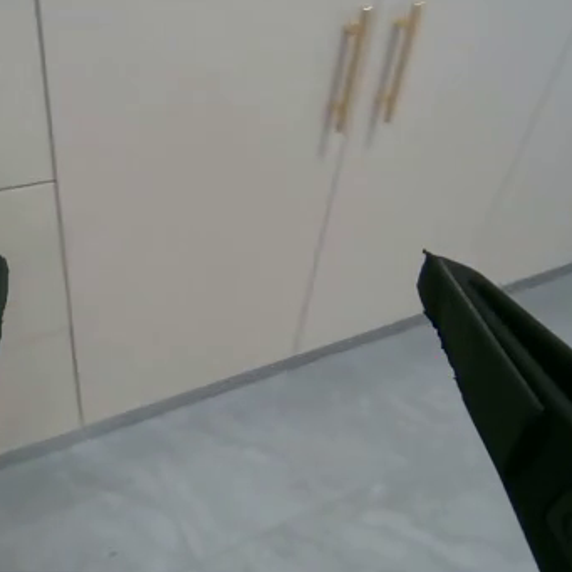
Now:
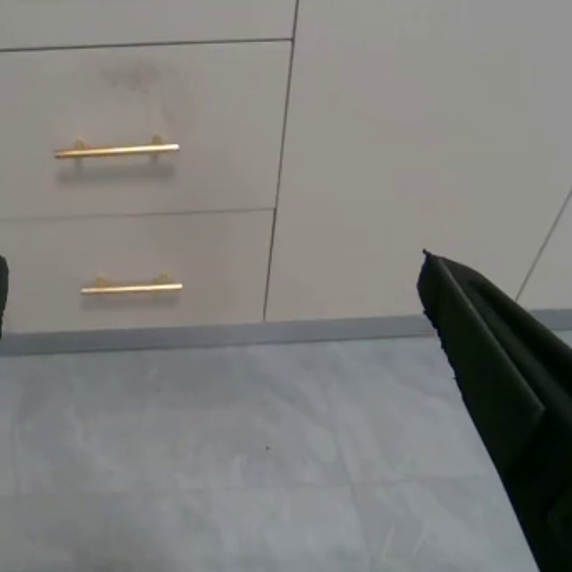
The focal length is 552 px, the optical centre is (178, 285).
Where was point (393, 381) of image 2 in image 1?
[212, 444]
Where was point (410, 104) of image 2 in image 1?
[176, 215]
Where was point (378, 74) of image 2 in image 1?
[143, 196]
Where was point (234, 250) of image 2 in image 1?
[38, 371]
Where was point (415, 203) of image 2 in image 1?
[198, 291]
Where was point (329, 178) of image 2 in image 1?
[118, 288]
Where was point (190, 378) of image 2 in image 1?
[19, 501]
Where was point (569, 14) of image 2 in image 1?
[285, 128]
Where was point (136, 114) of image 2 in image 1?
out of view
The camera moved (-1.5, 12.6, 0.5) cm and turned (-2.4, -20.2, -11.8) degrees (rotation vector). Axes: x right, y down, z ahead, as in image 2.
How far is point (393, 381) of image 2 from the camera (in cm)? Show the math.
Same point in image 1: (212, 444)
Lens distortion: small
Without the rotation = (212, 444) rotated by (2.4, 20.2, 11.8) degrees = (383, 455)
Disparity in y = 455 - 381 = 74 px
Pixels from centre = 455 - 285 = 170 px
Depth = (focal length * move down - pixels from centre * move ahead) / disparity = (552 * 12.6 - 170 * 0.5) / 74 = (6955.2 - 85) / 74 = 6870.2 / 74 = 92.8 cm
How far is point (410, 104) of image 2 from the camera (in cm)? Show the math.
Same point in image 1: (176, 215)
Lens distortion: small
Without the rotation = (176, 215) rotated by (2.4, 20.2, 11.8) degrees = (397, 208)
Disparity in y = 208 - 104 = 104 px
Pixels from centre = 208 - 285 = -77 px
Depth = (focal length * move down - pixels from centre * move ahead) / disparity = (552 * 12.6 - (-77) * 0.5) / 104 = (6955.2 - (-38.5)) / 104 = 6993.7 / 104 = 67.2 cm
